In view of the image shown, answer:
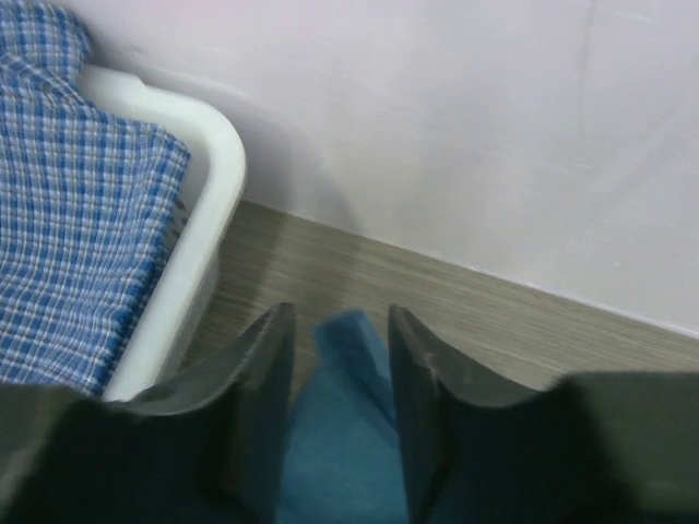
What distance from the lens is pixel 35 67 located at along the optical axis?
0.164 m

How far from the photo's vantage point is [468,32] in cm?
12.5

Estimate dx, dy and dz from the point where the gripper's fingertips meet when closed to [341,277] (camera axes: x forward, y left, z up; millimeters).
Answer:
(108, 2, 10)

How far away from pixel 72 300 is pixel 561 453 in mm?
157

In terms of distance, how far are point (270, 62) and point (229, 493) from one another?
15.1cm

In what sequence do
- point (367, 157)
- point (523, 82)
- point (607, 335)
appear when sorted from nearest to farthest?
point (523, 82)
point (367, 157)
point (607, 335)

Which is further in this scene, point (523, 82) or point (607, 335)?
point (607, 335)

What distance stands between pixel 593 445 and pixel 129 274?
14.7 cm

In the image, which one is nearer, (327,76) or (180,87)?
(327,76)

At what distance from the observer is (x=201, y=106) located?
0.592 feet

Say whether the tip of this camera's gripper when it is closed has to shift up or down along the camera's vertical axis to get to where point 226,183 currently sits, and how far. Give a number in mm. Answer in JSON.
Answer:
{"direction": "up", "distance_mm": 49}

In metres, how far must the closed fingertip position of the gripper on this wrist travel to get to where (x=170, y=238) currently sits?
0.075

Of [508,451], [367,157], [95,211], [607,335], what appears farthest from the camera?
[607,335]

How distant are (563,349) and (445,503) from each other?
0.190m

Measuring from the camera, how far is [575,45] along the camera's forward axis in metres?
0.118

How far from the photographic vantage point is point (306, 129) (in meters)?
0.195

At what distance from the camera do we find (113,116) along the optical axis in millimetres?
165

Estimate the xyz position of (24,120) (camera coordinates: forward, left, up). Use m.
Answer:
(0.160, 0.123, 0.054)

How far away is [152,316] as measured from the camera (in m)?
0.142

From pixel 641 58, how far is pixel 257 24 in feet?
0.398

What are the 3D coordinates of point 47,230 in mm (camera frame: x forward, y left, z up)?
(155, 111, 12)

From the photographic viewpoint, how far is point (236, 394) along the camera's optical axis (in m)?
0.074

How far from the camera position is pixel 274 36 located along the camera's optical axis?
153 mm

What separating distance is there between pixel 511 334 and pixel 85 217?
0.212 m

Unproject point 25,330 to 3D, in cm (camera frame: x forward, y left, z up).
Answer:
(14.4, 11.0, -2.2)

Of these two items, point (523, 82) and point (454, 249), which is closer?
point (523, 82)

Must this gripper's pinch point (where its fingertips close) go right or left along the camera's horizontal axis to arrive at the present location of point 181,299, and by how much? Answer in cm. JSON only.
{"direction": "left", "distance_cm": 5.5}
